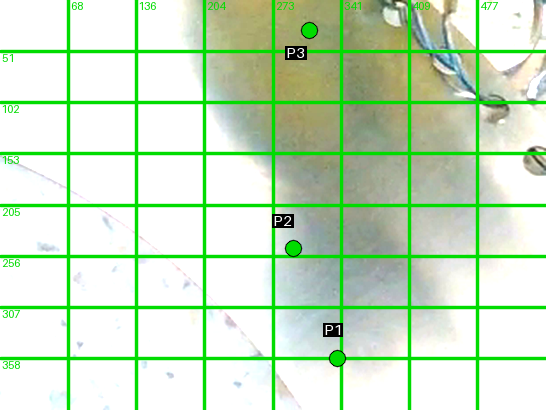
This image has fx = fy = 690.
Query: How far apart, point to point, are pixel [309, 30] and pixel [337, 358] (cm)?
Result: 4.8 cm.
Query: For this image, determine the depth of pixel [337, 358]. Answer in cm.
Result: 9.6 cm.
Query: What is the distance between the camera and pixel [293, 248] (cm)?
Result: 9.9 cm.
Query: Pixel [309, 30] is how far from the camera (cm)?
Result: 10.3 cm.
